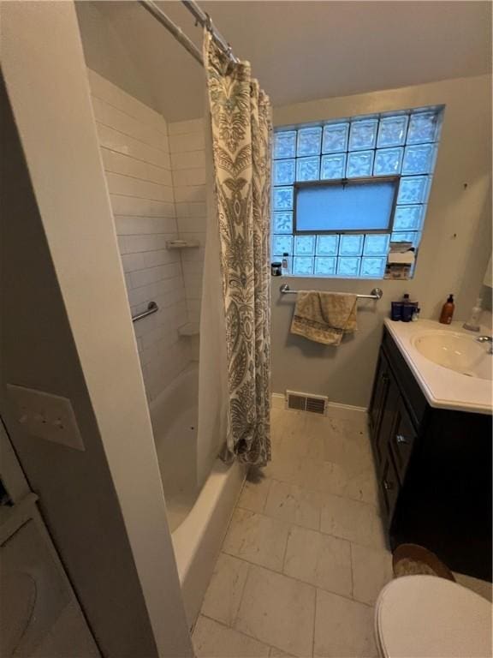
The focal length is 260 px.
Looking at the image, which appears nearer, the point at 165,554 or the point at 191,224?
the point at 165,554

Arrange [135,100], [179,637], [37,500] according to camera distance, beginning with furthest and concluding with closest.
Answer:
[135,100] > [179,637] > [37,500]

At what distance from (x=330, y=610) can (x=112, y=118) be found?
2.51m

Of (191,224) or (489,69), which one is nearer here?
(489,69)

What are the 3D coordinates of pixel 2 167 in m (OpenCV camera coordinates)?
(-0.30, -0.20, 0.32)

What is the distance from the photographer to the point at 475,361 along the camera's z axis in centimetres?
135

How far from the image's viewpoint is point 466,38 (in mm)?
1152

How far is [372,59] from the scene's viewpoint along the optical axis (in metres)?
1.28

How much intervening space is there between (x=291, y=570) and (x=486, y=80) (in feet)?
8.26

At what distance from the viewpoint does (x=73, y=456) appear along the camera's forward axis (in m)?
0.49

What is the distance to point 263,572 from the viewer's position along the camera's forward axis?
1.19 meters

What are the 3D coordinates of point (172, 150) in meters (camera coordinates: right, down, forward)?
(-0.51, -1.24, 1.79)

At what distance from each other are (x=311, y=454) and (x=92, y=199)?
1.89 metres

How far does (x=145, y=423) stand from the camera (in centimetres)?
55

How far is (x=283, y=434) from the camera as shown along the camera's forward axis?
6.45 ft

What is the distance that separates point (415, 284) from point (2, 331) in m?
1.94

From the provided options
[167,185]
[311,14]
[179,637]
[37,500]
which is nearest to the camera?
[37,500]

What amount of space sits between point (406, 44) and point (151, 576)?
7.33 ft

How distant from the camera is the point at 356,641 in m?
0.98

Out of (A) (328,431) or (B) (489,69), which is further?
(A) (328,431)

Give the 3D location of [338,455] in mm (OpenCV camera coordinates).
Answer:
(634, 869, 1783)

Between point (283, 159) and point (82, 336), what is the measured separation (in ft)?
6.00

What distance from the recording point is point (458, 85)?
130 centimetres
